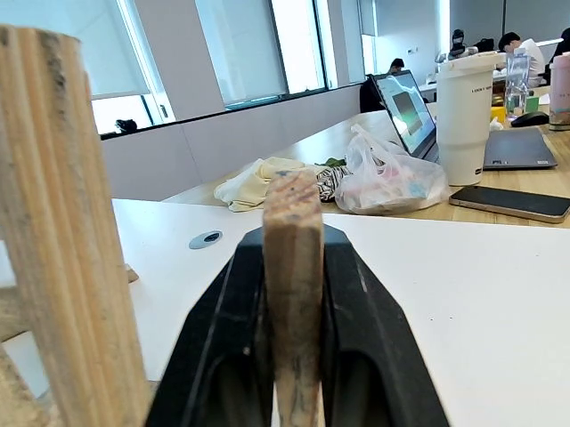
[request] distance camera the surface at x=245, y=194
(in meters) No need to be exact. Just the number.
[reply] 0.56
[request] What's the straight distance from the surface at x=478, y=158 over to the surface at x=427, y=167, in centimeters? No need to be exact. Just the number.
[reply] 9
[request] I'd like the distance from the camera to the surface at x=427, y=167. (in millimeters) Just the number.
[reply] 490
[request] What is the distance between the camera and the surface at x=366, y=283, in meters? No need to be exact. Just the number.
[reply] 0.06
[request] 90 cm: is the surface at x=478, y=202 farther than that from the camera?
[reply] no
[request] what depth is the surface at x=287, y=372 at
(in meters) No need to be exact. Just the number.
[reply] 0.07
